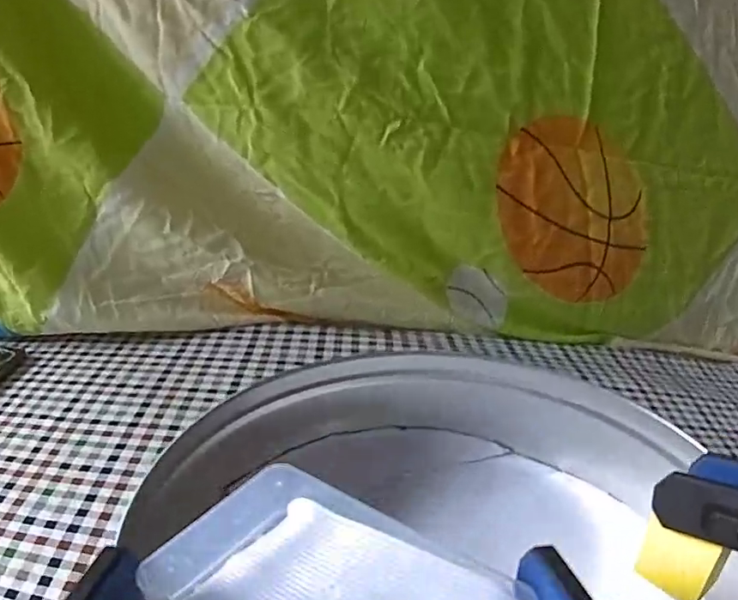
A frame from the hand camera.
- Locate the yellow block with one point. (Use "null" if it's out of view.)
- x=681, y=561
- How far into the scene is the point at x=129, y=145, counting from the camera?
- 37.3 centimetres
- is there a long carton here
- no
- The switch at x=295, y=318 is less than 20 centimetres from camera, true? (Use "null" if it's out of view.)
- null
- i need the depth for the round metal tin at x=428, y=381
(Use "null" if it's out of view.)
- 28.6 centimetres
